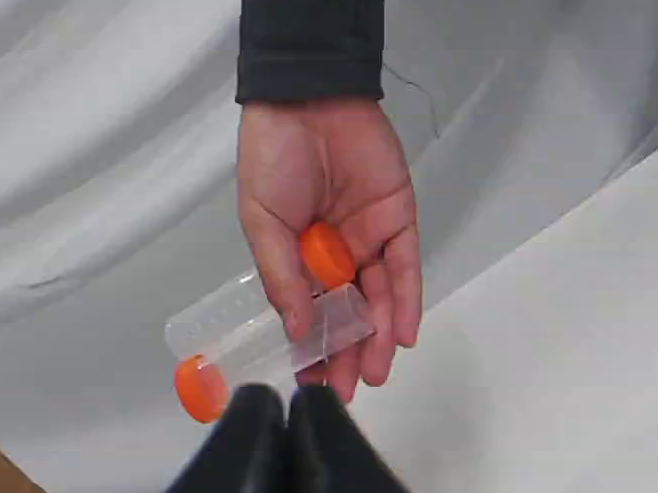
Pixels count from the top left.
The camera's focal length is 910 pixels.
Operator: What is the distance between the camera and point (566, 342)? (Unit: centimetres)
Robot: 55.2 centimetres
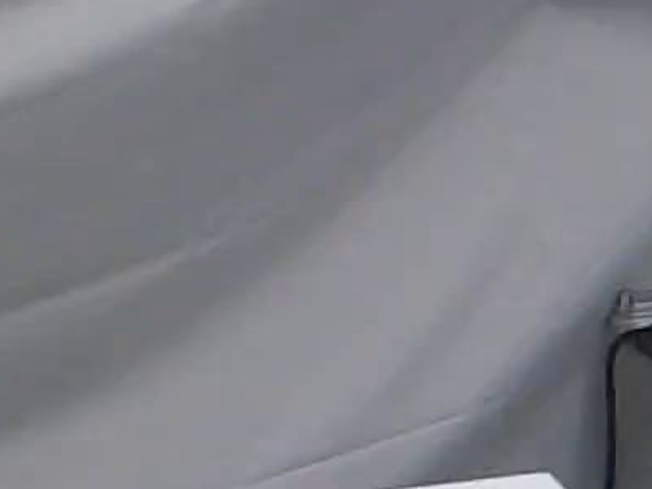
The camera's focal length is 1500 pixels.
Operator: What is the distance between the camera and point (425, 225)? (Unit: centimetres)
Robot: 104.7 centimetres
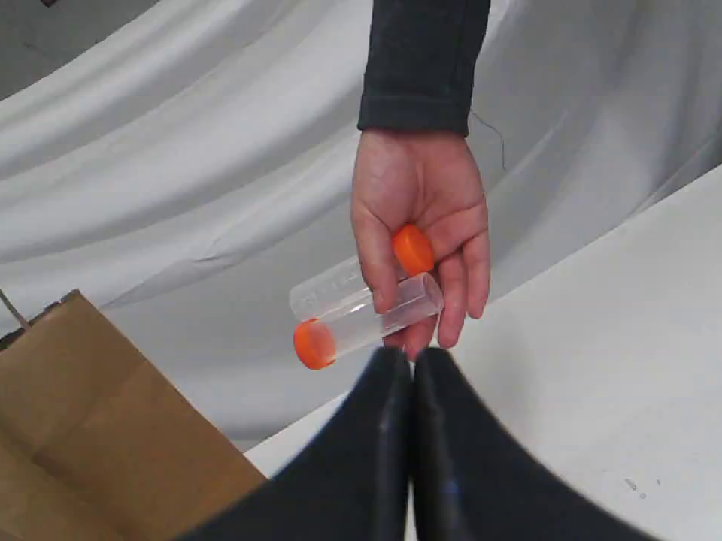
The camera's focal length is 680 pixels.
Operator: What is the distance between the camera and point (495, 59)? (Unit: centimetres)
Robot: 88.7 centimetres
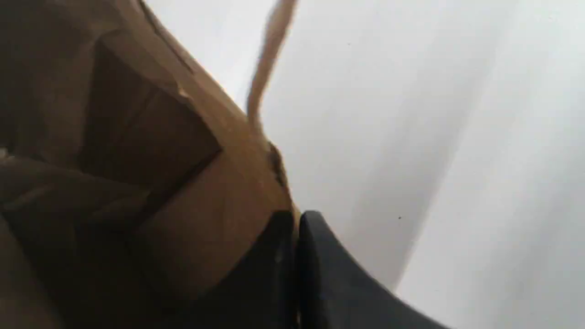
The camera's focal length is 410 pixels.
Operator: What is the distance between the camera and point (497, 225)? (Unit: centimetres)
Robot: 32.3 centimetres
